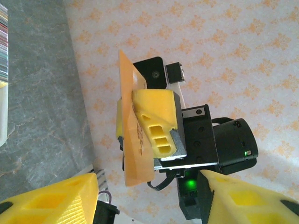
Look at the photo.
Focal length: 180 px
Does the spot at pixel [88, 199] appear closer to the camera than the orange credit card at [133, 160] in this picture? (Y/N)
Y
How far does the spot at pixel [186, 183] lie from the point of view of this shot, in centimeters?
26.4 centimeters
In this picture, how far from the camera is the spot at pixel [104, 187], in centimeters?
69.2 centimeters
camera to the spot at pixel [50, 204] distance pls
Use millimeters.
70 millimeters
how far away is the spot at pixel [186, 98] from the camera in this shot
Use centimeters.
66.4 centimeters
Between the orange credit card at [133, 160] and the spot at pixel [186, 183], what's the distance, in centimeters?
18.2 centimeters
